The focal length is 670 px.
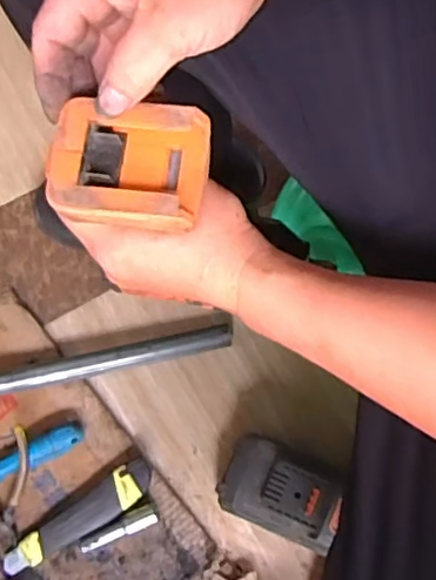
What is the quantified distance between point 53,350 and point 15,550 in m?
0.200

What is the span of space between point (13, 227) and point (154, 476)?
321 millimetres

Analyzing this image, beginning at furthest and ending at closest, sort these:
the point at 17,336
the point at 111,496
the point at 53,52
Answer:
the point at 17,336 > the point at 111,496 > the point at 53,52

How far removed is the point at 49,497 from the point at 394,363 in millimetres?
458

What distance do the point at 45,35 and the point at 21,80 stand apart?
53.2 centimetres

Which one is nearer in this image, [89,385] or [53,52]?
[53,52]

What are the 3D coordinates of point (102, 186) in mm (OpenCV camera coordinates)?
(-58, -52, 343)

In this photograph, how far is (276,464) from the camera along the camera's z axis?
601 mm

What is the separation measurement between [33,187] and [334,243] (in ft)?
1.326

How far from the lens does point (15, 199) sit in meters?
0.776

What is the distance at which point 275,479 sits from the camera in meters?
0.595

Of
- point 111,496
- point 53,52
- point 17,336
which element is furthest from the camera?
point 17,336

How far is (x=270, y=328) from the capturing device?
0.357 metres

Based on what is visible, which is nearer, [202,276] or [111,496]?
[202,276]

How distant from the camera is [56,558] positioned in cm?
64.3

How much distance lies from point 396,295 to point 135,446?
0.419 meters

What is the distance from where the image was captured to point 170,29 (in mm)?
308

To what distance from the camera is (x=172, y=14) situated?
306mm

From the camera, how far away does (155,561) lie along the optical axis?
641 millimetres

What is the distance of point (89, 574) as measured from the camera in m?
0.640

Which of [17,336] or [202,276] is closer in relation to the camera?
[202,276]

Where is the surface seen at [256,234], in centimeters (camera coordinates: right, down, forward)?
(2.2, -3.0, 36.8)

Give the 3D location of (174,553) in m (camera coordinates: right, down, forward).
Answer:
(-0.042, 0.258, 0.642)
